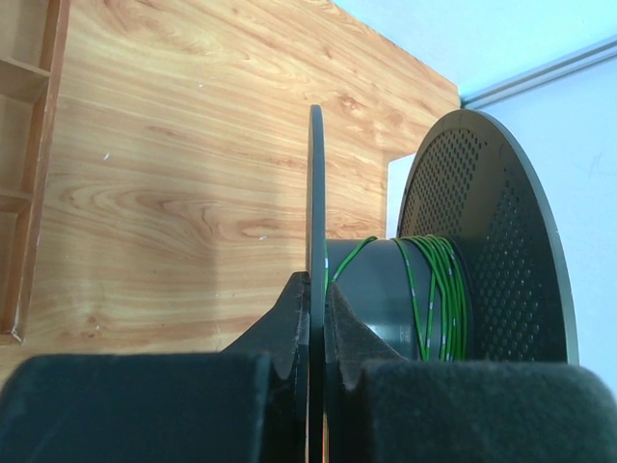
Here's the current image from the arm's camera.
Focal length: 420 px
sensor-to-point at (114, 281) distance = 328 mm
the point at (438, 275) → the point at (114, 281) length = 260 mm
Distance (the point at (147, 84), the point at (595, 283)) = 772 mm
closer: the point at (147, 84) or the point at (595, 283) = The point at (147, 84)
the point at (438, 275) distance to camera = 169 mm
